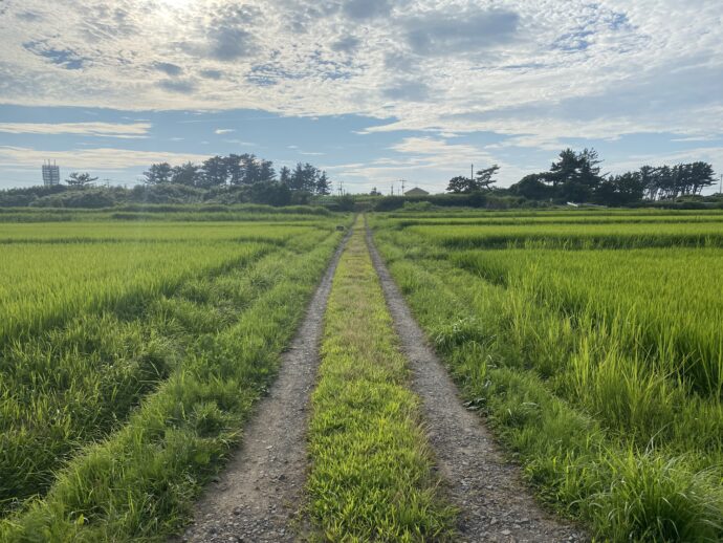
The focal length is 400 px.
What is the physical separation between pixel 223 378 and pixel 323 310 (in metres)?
3.62

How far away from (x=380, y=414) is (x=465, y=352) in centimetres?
208

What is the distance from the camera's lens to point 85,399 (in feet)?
13.5

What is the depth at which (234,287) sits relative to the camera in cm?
938

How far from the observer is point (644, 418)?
3637 millimetres

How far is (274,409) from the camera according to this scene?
14.3 ft

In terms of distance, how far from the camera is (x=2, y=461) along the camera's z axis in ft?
10.6

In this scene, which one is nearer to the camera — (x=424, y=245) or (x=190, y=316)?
(x=190, y=316)

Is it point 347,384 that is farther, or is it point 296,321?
point 296,321

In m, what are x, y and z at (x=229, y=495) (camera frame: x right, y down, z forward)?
(-1.01, 1.72, 3.03)

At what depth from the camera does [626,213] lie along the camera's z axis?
3525cm

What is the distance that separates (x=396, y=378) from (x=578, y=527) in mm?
2568

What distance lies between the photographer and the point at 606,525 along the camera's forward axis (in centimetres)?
251

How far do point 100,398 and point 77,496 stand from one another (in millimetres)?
1614

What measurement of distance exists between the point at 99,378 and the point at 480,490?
420 centimetres

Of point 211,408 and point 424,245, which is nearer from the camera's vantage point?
point 211,408

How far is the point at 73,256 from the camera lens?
11.9 m

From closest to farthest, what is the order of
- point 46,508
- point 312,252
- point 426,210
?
point 46,508, point 312,252, point 426,210

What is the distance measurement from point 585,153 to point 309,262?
233 ft

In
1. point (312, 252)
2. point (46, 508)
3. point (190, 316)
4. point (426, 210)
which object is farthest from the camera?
point (426, 210)

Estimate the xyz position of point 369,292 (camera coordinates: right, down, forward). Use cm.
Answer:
(19, 52, 959)

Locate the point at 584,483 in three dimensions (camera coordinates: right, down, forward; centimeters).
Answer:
(163, 156, 290)

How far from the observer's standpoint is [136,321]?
6203 millimetres
